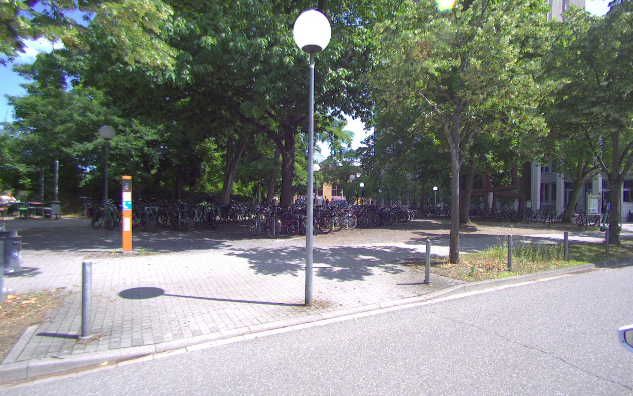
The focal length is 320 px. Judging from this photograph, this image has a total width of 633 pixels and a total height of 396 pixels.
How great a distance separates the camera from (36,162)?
23040mm

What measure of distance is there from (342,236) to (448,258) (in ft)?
14.6

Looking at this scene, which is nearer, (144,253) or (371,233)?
(144,253)

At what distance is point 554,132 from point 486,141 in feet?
15.7

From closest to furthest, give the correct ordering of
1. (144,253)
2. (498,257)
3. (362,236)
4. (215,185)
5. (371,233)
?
(144,253), (498,257), (362,236), (371,233), (215,185)

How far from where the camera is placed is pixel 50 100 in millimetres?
22566

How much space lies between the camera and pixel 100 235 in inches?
386

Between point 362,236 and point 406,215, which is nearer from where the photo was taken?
point 362,236

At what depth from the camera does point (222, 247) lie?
8.32 metres

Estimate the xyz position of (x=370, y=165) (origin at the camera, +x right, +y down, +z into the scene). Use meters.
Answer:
(5.97, -3.88, 37.81)

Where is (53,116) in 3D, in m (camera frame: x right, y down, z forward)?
(-17.96, -5.46, 21.98)

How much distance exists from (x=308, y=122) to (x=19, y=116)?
103ft

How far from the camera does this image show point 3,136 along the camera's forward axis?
2184cm

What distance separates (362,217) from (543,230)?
9.20 meters

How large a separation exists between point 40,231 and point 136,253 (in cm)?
574

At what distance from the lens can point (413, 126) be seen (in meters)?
8.97

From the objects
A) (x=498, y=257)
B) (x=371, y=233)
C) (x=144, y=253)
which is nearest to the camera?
(x=144, y=253)

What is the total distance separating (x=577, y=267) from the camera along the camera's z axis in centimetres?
799

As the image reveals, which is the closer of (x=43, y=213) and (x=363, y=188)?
(x=43, y=213)

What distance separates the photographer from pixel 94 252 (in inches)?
281

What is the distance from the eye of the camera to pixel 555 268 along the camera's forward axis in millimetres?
7746

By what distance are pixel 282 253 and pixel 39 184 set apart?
23356 mm

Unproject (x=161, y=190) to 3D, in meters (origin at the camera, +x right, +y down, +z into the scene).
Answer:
(-14.03, -0.81, 28.86)
